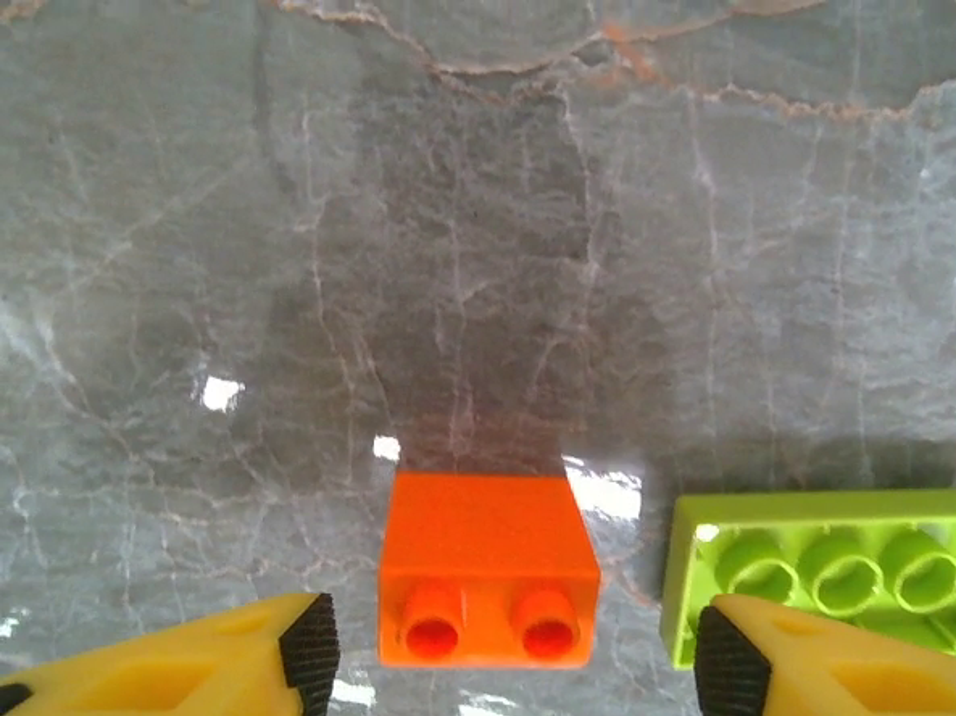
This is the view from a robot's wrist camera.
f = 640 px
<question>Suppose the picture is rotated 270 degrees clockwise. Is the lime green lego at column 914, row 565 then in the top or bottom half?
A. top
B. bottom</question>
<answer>A</answer>
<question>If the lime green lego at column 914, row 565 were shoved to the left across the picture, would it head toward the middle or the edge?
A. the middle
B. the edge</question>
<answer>A</answer>
